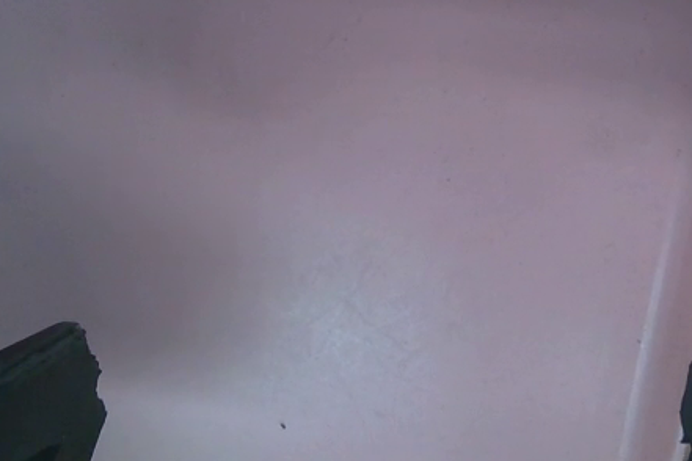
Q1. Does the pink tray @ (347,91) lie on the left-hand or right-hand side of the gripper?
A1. left

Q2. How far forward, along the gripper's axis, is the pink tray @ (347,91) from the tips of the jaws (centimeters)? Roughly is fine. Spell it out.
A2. five centimetres

